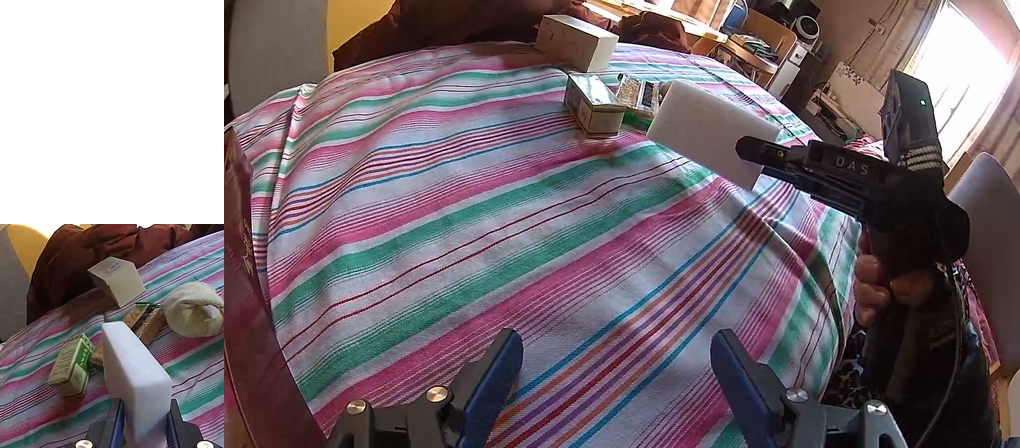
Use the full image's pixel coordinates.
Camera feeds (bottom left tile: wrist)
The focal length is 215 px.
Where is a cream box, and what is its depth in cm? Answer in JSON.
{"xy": [118, 285], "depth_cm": 28.4}
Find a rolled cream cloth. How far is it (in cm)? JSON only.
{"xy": [195, 309], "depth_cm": 17.7}
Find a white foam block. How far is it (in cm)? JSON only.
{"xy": [136, 372], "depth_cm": 10.5}
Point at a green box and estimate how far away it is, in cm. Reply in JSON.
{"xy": [71, 370], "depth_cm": 20.2}
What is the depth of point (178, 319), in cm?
18.6
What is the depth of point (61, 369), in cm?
20.2
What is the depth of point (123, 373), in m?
0.108
